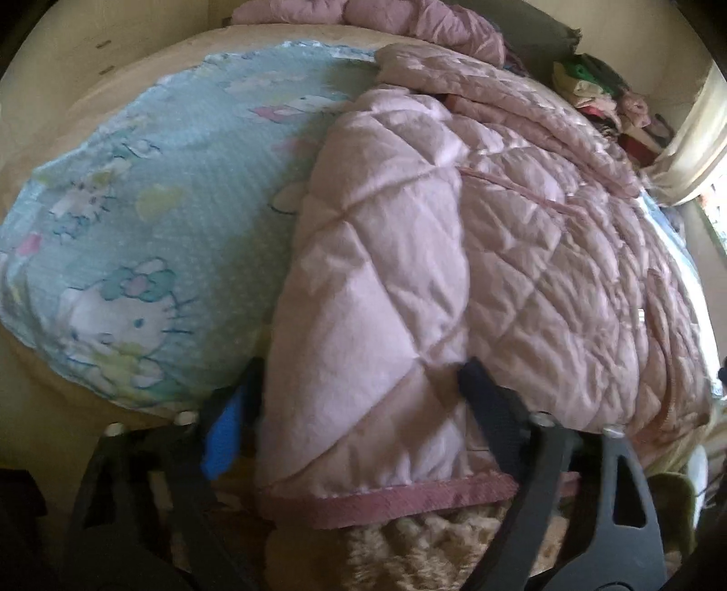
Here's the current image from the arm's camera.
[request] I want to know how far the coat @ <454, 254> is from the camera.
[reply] 0.119 metres
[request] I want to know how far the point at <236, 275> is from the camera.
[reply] 0.123 metres
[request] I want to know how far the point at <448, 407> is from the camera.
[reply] 0.098 metres
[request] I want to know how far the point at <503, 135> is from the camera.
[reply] 0.224 metres
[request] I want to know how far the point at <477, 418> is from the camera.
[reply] 0.086 metres
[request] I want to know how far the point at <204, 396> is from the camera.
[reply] 0.094 metres
